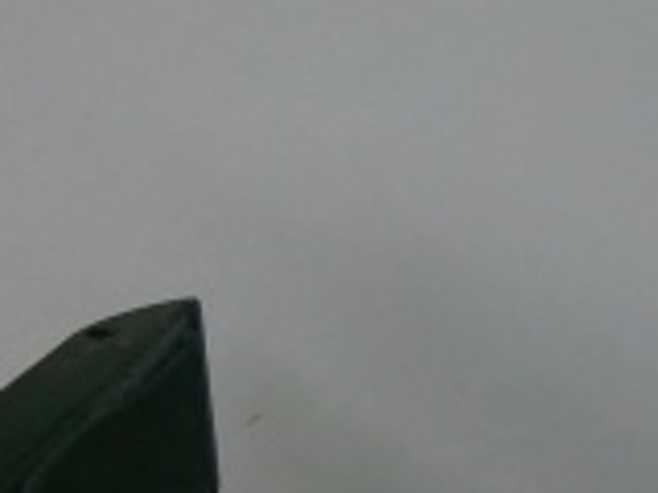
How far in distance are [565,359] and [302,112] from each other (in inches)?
2.58

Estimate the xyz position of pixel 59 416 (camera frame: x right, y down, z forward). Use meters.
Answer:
(-0.020, 0.013, 0.074)

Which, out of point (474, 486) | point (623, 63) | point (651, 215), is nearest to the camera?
point (474, 486)

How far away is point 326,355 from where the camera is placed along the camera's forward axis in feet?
0.438

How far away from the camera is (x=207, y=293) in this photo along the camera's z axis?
0.143 m

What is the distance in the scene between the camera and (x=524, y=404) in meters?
0.125

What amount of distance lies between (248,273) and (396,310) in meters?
0.024

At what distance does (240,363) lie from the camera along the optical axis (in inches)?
5.29

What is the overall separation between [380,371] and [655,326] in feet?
0.140

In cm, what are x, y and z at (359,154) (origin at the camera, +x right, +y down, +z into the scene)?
(0.6, -1.6, 15.6)

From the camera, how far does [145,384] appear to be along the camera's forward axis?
0.081 m

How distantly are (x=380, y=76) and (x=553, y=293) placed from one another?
0.056 m

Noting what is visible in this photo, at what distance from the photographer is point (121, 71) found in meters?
0.173

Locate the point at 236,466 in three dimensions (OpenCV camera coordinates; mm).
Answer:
(-12, 30, 125)

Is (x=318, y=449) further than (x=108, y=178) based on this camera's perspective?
No

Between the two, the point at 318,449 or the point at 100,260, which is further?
the point at 100,260

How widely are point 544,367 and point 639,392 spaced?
14 mm

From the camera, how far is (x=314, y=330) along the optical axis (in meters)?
0.136

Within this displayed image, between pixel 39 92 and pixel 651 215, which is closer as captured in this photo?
pixel 651 215

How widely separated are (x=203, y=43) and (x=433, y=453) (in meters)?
0.093

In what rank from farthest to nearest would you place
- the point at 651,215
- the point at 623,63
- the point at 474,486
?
the point at 623,63 → the point at 651,215 → the point at 474,486

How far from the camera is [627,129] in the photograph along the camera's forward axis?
0.155m

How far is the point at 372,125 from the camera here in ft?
0.525
